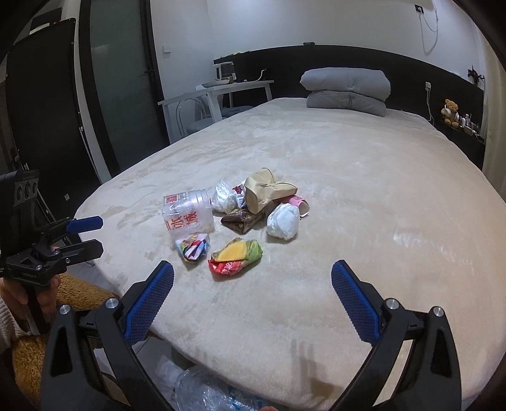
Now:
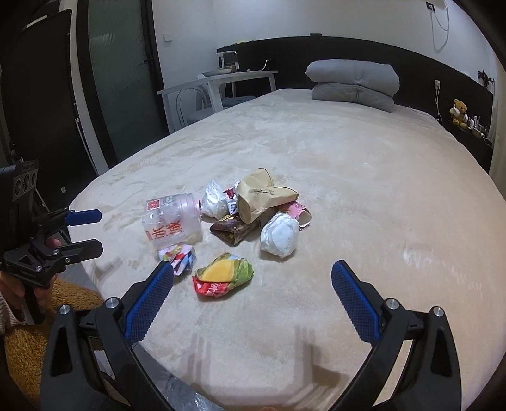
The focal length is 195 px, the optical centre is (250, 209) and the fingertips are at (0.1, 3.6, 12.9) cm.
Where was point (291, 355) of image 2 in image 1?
[300, 321]
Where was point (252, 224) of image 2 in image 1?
[258, 215]
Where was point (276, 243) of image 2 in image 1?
[281, 227]
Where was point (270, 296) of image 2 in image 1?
[278, 271]
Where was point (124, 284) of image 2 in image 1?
[138, 276]
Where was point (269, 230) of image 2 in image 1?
[274, 216]
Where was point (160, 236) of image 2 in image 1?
[178, 225]
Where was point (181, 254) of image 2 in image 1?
[197, 241]
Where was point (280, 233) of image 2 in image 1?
[283, 217]
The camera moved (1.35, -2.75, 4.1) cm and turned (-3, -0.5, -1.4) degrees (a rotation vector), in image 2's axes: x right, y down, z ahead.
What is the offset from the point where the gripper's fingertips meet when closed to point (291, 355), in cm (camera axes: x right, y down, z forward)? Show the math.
Same point in image 1: (300, 321)
Lens distortion: too large to triangulate
Depth ≈ 14.8 cm
Right of the camera ≈ 4.0 cm
Down from the camera ≈ 14.3 cm
From the fingertips = (right, down, depth) − fingertips = (4.0, 14.3, 14.8) − (0.1, 3.6, 12.9) = (3.9, 10.7, 1.9) cm
Between the fingers? no
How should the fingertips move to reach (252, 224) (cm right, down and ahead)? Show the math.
Same point in image 1: (258, 215)
Lens distortion: small
With the camera's turn undone = (258, 215) rotated by (3, 0.5, 1.4) degrees = (260, 205)
Disparity in y = 205 − 224 = -19 px
Pixels from centre = 205 − 209 = -4 px
Depth = (focal length × move down − pixels from centre × move ahead) / disparity = (195 × (-2.75) − (-4) × 4.1) / (-19) = (-536.25 − (-16.4)) / (-19) = -519.85 / (-19) = 27.4 cm
Right of the camera = (x − centre x) × depth / focal length = (252 − 250) × 27.4 / 195 = 0.3 cm
Down from the camera = (y − centre y) × depth / focal length = (224 − 209) × 27.4 / 195 = 2.1 cm
From the fingertips = (right, down, depth) − fingertips = (0.3, 2.1, 27.4) − (0.1, 3.6, 12.9) = (0.2, -1.5, 14.5) cm
Between the fingers? no
